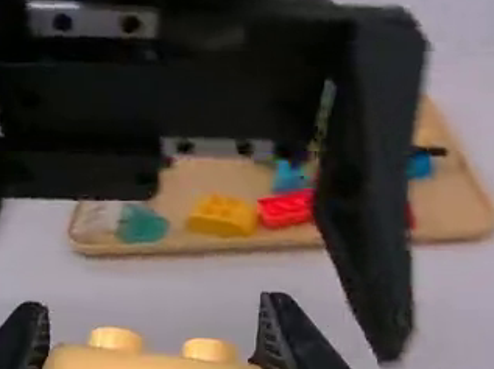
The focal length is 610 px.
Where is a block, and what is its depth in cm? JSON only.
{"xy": [218, 217], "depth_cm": 54.3}
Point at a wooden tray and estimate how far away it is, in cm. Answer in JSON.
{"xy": [451, 203], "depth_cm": 54.4}
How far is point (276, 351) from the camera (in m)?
0.08
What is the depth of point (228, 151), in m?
0.20
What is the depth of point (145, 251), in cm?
54.4
